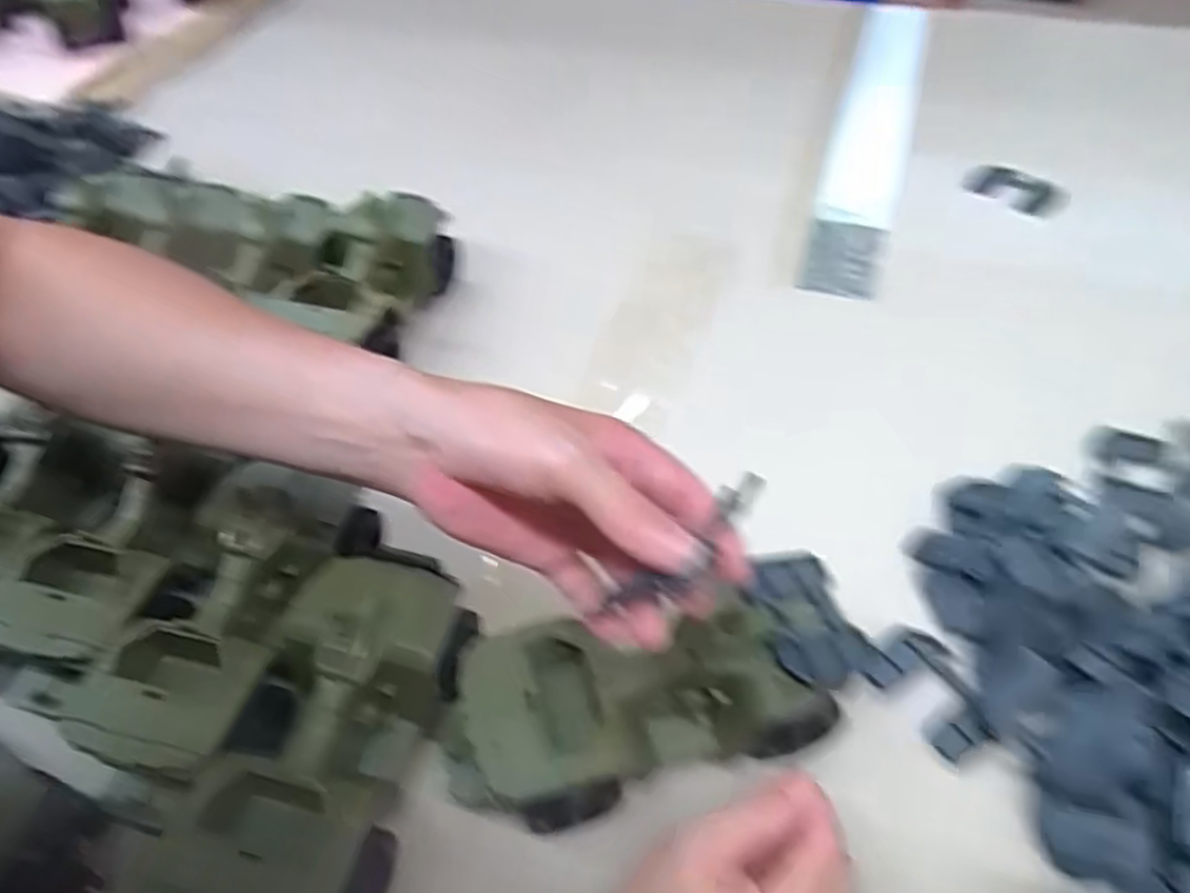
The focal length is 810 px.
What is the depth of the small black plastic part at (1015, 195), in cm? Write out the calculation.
Edge pixels: (970, 172), (1061, 207)
Real size ≈ 8.6 cm
Size in the image = sqrt((1061 - 970)^2 + (207 - 172)^2) = 97 px
Depth = focal length * real size / size in the image = 810 * 8.6 / 97 = 71.8 cm
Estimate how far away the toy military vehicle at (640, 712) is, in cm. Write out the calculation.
Edge pixels: (456, 797), (803, 682)
Real size ≈ 17.4 cm
Size in the image = sqrt((803 - 456)^2 + (797 - 682)^2) = 366 px
Depth = focal length * real size / size in the image = 810 * 17.4 / 366 = 38.5 cm
